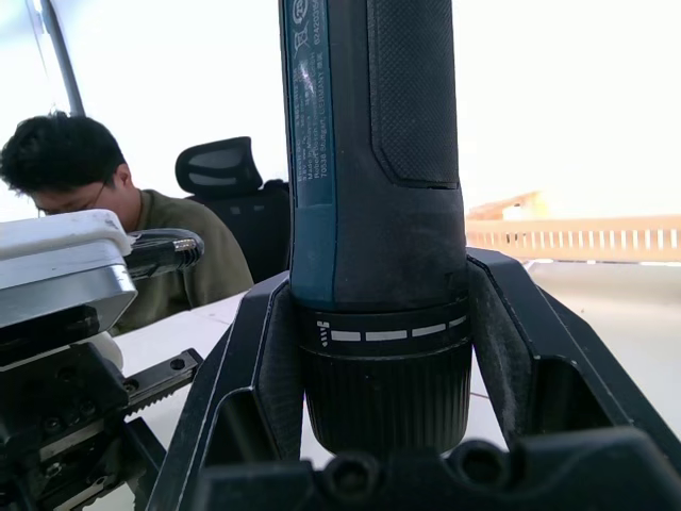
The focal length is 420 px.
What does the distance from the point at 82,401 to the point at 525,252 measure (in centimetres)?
45.5

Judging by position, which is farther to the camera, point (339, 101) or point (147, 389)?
point (147, 389)

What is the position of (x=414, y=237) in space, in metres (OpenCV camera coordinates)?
(0.014, -0.003, 0.076)

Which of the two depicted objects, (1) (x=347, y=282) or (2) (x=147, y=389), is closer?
(1) (x=347, y=282)

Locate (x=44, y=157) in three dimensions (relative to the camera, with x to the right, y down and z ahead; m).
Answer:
(-0.593, -0.195, 0.827)

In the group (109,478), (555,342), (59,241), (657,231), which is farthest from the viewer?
(657,231)

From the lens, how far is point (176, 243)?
5.05 inches

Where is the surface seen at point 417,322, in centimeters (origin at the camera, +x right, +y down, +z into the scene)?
(1.4, 1.3, 7.7)

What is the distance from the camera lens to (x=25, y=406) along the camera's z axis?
116 millimetres

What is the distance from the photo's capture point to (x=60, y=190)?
862 millimetres

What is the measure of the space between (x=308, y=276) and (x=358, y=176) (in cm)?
2.2

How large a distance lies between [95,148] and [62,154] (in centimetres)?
6.2

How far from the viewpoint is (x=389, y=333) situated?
0.251 feet

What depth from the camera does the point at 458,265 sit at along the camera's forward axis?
8.0 centimetres

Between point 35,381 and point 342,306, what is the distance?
0.336 ft

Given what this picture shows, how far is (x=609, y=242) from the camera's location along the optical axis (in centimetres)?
40.5

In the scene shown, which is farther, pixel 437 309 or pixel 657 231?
pixel 657 231

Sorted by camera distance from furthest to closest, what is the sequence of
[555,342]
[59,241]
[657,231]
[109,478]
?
[657,231], [109,478], [59,241], [555,342]

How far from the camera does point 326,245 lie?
7.8 cm

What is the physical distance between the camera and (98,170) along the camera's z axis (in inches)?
34.62

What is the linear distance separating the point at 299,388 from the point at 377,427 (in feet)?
0.057

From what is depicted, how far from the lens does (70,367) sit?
0.415ft

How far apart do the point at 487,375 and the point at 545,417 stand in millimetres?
16
